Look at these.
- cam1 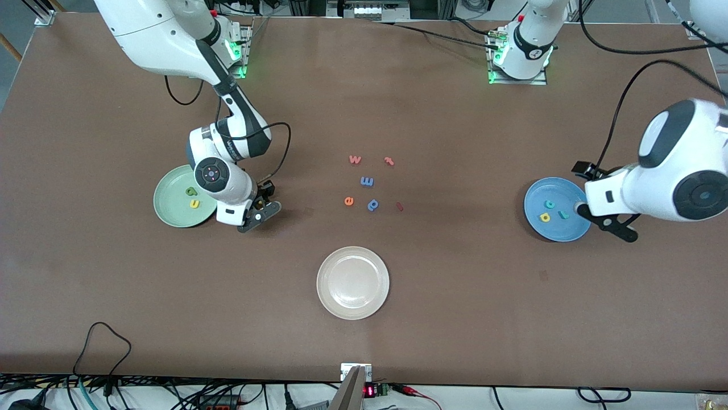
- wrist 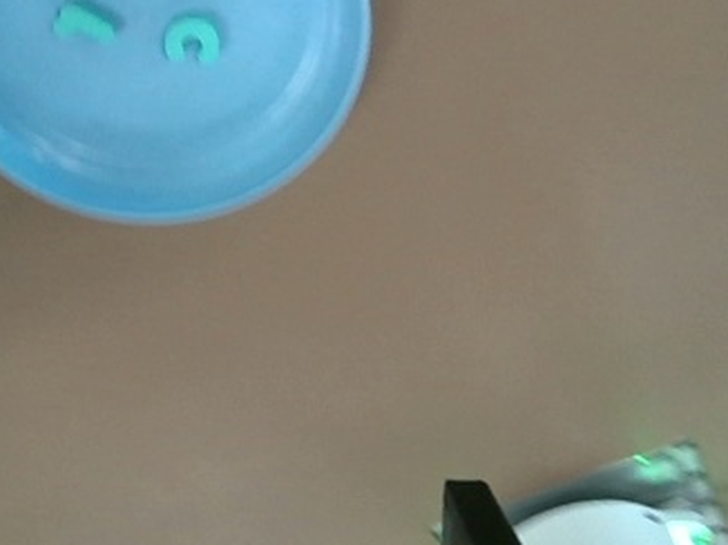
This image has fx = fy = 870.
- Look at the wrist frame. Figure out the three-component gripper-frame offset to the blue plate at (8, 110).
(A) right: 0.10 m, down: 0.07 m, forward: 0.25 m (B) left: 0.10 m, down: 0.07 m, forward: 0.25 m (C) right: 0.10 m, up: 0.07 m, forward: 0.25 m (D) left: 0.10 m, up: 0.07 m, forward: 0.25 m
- (D)
